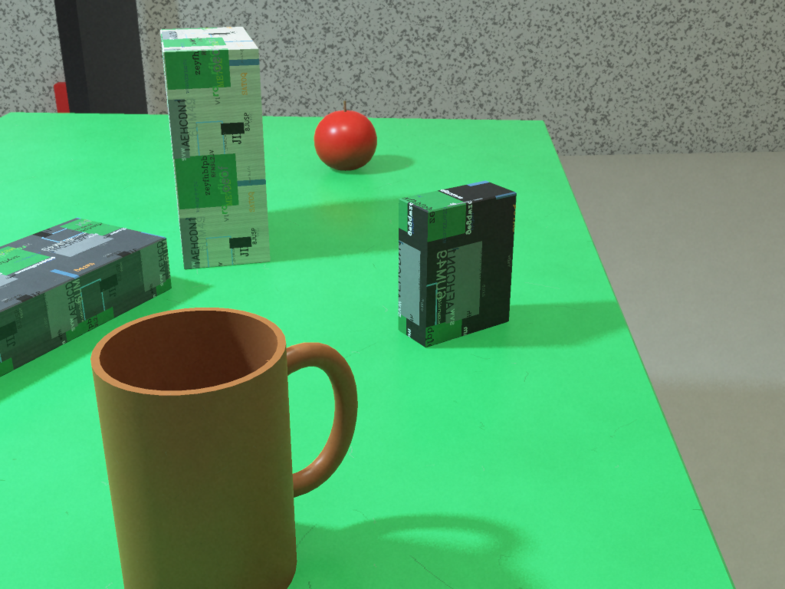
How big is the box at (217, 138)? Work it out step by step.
Real span ≈ 17.7 cm
Opposite edges: (208, 27), (229, 265)
Span in the image = √((229 − 208)² + (265 − 27)²) = 239 px
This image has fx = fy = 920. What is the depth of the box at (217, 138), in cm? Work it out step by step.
Distance = focal length × real span / span in the image = 920 × 17.7 / 239 = 68.1 cm
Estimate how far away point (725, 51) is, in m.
3.318
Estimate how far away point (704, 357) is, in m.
1.959
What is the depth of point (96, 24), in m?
2.296
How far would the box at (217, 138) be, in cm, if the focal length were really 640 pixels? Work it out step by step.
Distance = focal length × real span / span in the image = 640 × 17.7 / 239 = 47.4 cm
